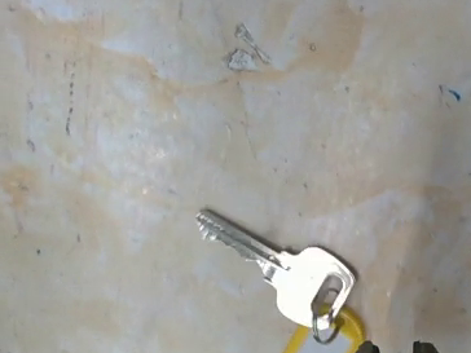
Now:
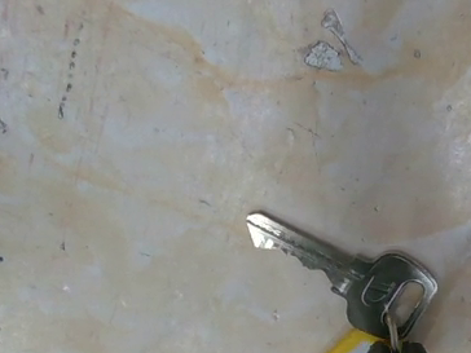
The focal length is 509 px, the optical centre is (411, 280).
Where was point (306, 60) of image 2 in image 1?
[229, 65]
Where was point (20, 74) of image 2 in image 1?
[39, 105]
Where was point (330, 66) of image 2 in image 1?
[248, 68]
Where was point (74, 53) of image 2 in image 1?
[71, 84]
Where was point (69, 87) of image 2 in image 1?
[71, 110]
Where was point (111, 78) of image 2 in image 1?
[97, 99]
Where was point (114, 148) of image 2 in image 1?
[105, 153]
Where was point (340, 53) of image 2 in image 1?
[253, 56]
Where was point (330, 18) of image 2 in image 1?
[241, 30]
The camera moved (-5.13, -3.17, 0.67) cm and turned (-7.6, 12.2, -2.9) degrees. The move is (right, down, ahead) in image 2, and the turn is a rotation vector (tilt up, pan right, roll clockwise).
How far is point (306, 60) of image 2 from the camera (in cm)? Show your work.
Same point in image 1: (229, 65)
Lens distortion: small
Without the rotation = (229, 65) rotated by (7.6, -12.2, 2.9) degrees = (90, -64)
Disparity in x = 90 − 306 = -216 px
Pixels from centre = 90 − 411 = -321 px
Depth = (focal length × move right − pixels from centre × move ahead) ÷ disparity = (509 × (-5.13) − (-321) × 0.67) ÷ (-216) = (-2611.17 − (-215.07)) ÷ (-216) = -2396.1 ÷ (-216) = 11.1 cm
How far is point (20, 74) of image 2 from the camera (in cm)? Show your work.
Same point in image 1: (39, 105)
Lens distortion: too large to triangulate
Depth by eye ≈ 10.7 cm
